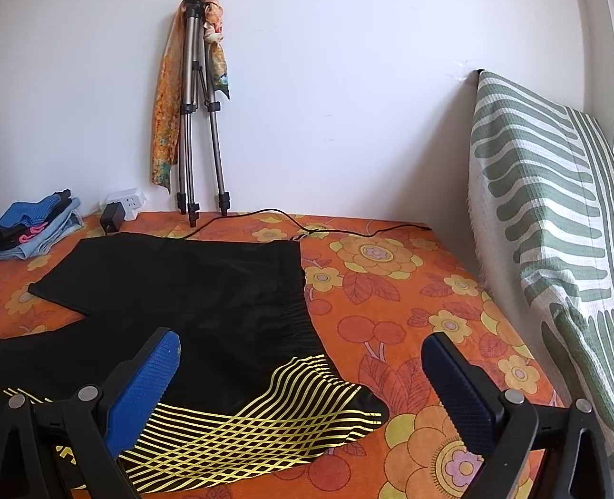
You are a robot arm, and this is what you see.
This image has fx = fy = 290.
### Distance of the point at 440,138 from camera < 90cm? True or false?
true

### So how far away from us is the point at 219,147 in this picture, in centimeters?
60.1

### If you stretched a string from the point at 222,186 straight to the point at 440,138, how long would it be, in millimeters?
517

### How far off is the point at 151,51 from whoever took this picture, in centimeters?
48.5

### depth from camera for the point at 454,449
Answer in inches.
7.8

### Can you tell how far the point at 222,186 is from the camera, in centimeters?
62.3

